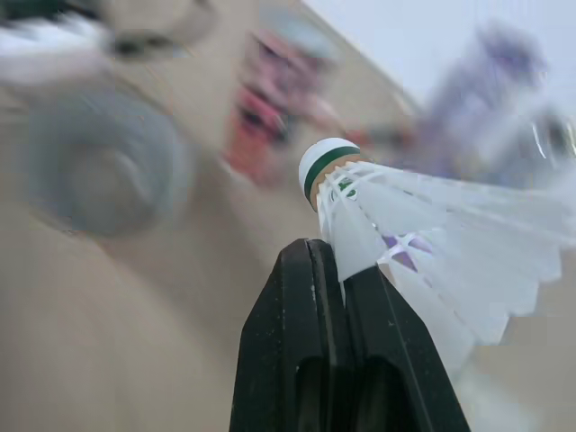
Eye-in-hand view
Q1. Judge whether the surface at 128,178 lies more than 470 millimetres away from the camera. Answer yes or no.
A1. no

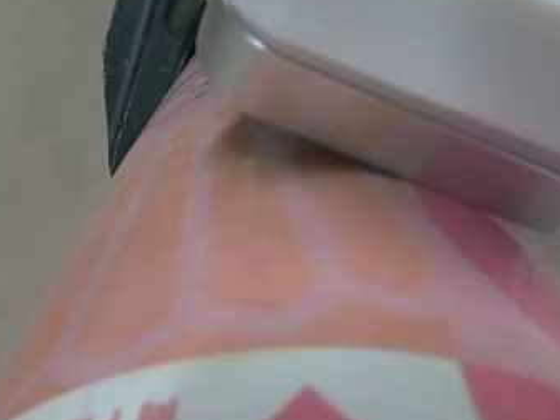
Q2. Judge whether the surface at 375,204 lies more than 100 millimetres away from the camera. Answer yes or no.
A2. no

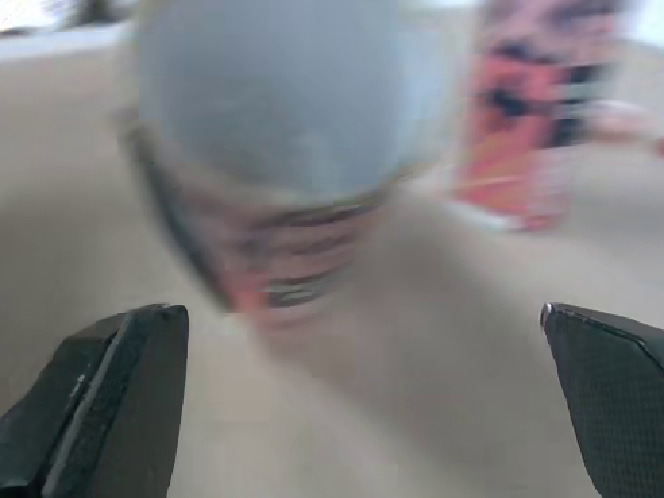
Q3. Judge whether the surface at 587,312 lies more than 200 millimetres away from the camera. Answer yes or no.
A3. no

